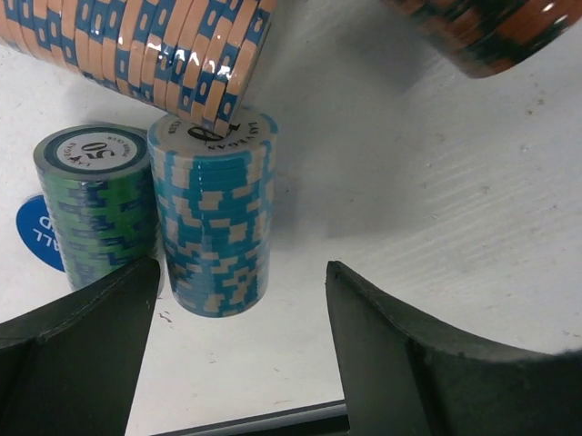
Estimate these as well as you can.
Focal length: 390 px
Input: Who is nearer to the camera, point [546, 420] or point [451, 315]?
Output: point [546, 420]
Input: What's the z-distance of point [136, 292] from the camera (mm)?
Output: 119
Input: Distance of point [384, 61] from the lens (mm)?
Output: 122
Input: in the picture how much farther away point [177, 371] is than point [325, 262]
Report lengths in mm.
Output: 73
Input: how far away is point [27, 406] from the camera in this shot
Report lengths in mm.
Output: 62
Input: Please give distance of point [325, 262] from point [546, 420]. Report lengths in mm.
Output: 133
